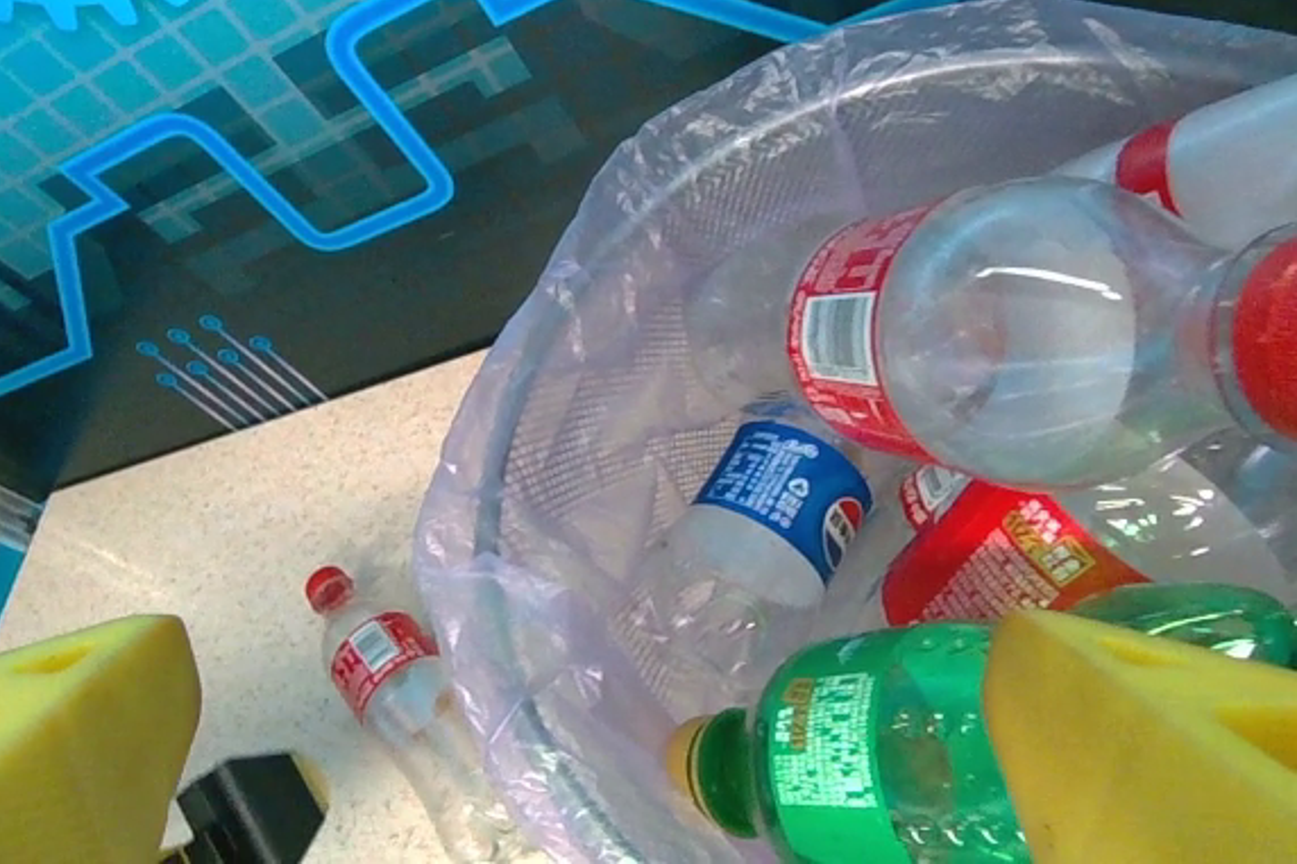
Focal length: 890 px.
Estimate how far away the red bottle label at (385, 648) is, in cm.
52.0
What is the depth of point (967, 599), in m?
0.23
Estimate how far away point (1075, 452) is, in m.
0.17
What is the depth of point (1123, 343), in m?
0.16
